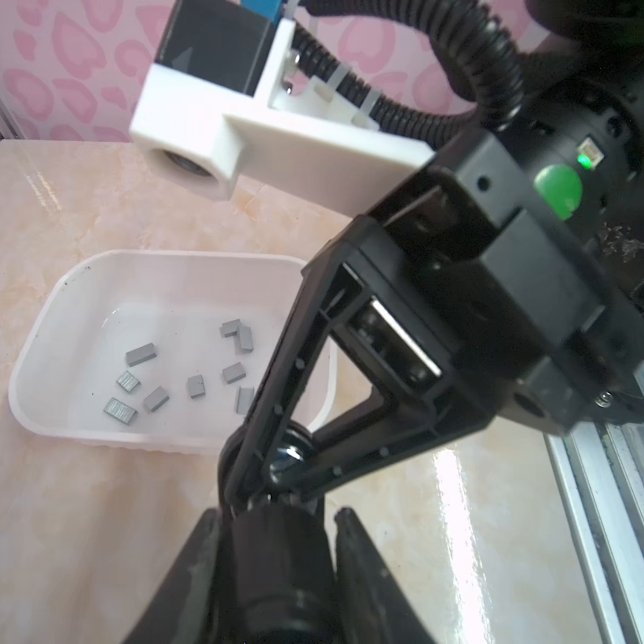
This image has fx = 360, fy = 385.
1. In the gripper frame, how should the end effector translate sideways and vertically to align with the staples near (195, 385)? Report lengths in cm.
Left 7.0cm, down 10.6cm
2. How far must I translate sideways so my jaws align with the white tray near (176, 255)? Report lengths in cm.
Left 8.8cm
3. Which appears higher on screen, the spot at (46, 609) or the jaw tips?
The jaw tips
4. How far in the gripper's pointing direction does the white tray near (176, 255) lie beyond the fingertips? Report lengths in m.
Around 0.260m
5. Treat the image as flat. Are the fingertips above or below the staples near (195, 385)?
Below
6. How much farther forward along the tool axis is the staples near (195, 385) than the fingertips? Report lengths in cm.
Around 20.5cm
